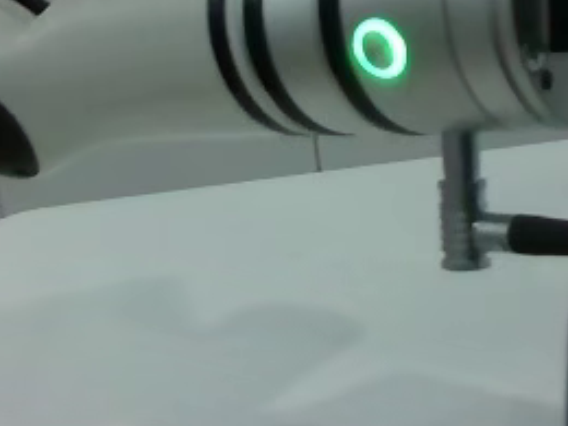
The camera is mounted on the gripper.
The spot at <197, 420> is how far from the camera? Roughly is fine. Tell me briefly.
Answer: That's 0.45m.
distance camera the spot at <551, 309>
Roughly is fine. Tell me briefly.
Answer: I'd estimate 0.52m.
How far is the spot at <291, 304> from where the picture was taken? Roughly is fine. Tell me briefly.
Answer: It's roughly 0.54m from the lens.
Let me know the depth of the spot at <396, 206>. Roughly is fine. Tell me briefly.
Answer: Somewhere near 0.63m.
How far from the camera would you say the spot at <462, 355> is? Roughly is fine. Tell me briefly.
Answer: 0.48m, roughly.
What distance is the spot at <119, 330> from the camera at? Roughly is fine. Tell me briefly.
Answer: 0.52m from the camera.
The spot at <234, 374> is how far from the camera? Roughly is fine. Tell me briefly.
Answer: Somewhere near 0.48m.
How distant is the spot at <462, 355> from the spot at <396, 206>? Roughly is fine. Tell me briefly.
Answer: I get 0.16m.
